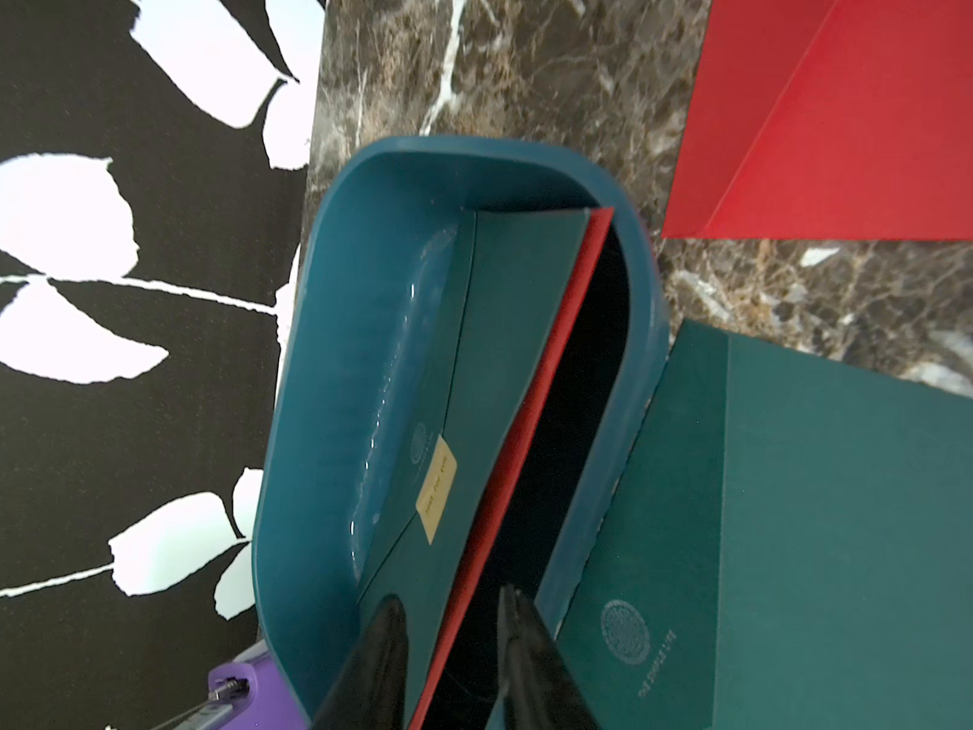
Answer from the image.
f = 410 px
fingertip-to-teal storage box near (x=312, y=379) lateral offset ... 7 cm left
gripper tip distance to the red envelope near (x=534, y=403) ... 5 cm
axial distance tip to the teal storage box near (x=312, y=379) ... 13 cm
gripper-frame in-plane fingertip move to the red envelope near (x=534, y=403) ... 2 cm right, then 3 cm up
